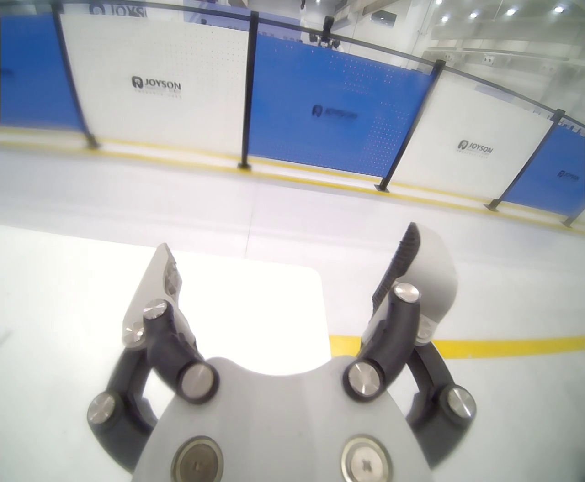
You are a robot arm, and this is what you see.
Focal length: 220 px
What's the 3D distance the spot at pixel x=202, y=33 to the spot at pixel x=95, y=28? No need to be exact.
approx. 3ft
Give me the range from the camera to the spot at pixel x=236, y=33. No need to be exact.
approx. 5ft
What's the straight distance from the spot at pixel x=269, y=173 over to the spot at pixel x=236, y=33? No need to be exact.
approx. 3ft
